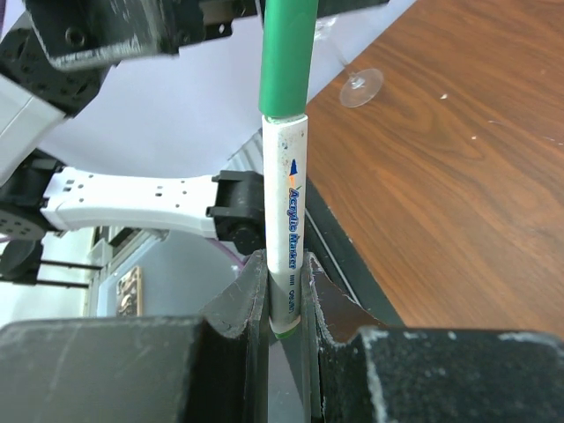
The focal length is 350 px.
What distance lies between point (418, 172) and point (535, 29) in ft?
0.743

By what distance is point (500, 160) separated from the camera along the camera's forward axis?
379mm

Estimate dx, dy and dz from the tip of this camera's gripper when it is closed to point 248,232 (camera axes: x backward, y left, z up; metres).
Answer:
(-0.248, 0.044, 0.001)

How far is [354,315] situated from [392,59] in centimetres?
57.8

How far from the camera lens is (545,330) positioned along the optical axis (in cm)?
29.1

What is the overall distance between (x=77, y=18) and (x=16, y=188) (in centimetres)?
34.5

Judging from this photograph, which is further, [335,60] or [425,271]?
[335,60]

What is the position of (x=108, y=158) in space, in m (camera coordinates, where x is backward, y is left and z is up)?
(-0.642, 0.336, 0.110)

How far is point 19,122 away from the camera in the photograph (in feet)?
0.882

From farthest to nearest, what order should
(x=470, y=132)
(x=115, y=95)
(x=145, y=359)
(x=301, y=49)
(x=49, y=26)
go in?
(x=115, y=95), (x=470, y=132), (x=49, y=26), (x=301, y=49), (x=145, y=359)

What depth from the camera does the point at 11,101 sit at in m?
0.252

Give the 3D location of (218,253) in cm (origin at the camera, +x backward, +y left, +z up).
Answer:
(-60.9, 12.3, -6.4)

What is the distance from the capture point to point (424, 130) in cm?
46.0

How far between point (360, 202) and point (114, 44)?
398 mm

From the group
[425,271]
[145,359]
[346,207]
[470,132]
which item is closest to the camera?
[145,359]

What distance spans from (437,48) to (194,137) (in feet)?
1.463

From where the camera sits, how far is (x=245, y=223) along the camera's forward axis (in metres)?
0.397

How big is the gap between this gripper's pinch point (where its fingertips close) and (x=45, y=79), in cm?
21.4

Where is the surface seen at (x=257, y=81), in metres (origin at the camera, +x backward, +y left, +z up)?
(-0.638, 0.058, 0.250)

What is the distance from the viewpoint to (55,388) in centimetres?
3.0

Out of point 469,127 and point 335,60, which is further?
point 335,60

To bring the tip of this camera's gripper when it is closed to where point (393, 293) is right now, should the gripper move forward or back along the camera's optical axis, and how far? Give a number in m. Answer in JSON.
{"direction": "forward", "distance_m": 0.238}

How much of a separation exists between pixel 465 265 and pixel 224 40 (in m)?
0.499

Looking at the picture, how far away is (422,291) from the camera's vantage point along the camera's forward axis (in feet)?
1.210

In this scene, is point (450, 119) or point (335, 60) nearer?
point (450, 119)

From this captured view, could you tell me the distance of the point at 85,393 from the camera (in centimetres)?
3.0

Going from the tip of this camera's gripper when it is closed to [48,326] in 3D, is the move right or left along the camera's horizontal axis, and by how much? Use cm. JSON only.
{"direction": "left", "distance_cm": 2.2}
